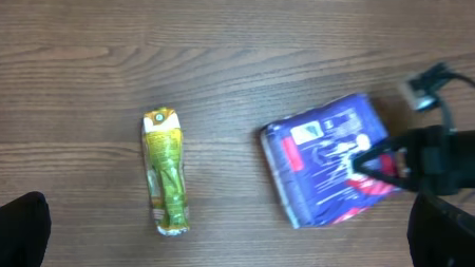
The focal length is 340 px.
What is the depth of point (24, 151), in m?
0.413
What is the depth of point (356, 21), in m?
0.489
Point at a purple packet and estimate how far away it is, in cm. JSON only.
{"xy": [314, 141], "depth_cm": 38.9}
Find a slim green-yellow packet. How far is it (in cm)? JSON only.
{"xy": [162, 131], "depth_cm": 37.8}
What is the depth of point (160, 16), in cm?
46.2
